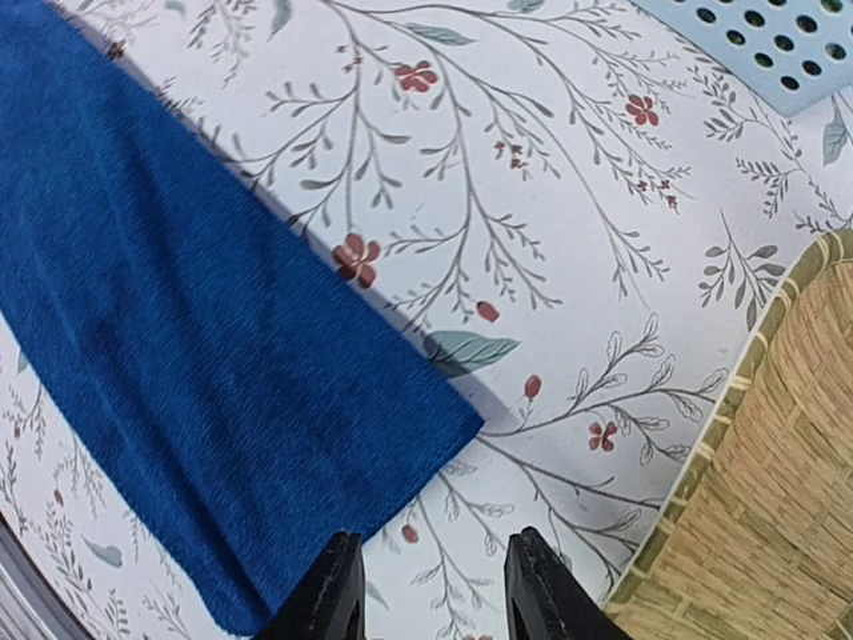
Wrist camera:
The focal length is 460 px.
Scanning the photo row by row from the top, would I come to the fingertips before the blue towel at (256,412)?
No.
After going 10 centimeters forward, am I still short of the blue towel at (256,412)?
No.
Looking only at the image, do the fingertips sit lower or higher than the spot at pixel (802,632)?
Higher.
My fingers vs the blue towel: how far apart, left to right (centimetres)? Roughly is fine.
6 centimeters to the left.
